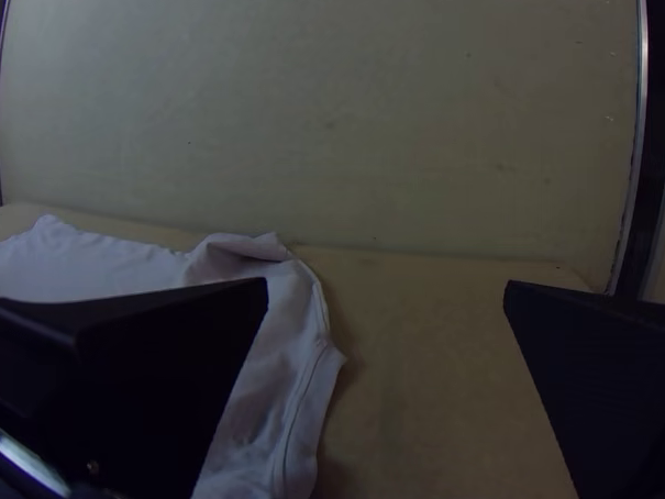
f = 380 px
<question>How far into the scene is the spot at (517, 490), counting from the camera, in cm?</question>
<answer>17.7</answer>
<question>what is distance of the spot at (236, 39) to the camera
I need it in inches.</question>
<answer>20.6</answer>
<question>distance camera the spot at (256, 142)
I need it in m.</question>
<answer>0.571</answer>
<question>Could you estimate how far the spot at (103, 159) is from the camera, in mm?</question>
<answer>652</answer>
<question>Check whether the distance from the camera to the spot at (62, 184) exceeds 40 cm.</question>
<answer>yes</answer>
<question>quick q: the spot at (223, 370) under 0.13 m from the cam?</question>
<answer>yes</answer>
